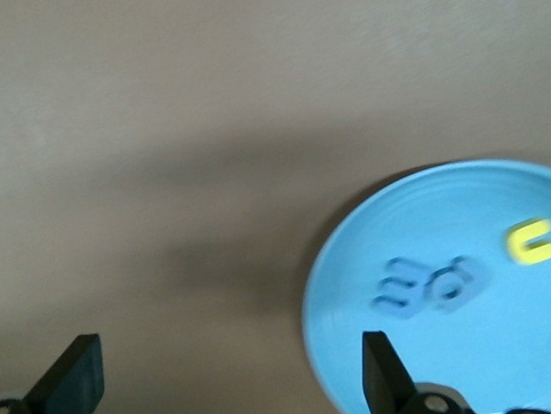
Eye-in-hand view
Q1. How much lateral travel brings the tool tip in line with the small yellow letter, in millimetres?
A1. right by 166 millimetres

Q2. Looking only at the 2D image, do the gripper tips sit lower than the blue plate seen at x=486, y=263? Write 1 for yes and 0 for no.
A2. 1

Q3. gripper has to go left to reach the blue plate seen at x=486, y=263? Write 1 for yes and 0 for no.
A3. 0

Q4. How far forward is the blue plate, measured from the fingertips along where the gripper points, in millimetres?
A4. 102 millimetres

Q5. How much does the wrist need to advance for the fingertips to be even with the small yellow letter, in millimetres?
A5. 92 millimetres

